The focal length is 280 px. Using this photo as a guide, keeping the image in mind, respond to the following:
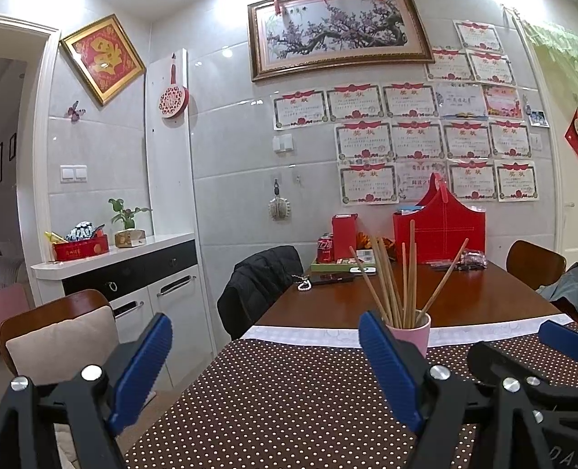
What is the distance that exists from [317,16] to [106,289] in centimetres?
170.5

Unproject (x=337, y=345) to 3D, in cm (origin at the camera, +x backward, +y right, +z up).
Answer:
(-53.1, 10.1, -22.5)

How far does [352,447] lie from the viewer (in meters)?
0.267

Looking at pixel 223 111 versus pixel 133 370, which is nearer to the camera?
pixel 133 370

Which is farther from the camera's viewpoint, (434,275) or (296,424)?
(434,275)

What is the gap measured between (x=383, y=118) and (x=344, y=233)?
594 millimetres

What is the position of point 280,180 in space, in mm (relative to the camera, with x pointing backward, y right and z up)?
(-1402, -41, 276)

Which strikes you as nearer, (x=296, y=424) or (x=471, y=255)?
(x=296, y=424)

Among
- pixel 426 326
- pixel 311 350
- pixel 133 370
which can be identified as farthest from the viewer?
pixel 311 350

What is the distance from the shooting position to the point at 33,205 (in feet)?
2.805

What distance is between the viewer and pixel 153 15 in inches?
54.37

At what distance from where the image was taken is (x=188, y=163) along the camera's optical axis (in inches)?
59.63

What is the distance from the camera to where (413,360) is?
0.082m

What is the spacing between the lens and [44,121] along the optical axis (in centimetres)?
84.6

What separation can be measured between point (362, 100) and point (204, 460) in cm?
142.7

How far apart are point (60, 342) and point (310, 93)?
1475mm

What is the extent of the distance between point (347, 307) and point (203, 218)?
3.615 feet

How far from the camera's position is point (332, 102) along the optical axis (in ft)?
4.154

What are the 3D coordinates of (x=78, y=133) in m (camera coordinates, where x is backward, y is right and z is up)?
(-1.068, -1.071, 0.536)

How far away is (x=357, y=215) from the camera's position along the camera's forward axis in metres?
1.318

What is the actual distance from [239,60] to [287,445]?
168.5cm

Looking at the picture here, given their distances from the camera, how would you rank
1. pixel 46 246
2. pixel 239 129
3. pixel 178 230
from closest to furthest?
pixel 46 246
pixel 239 129
pixel 178 230

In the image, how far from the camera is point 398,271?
1.012 meters
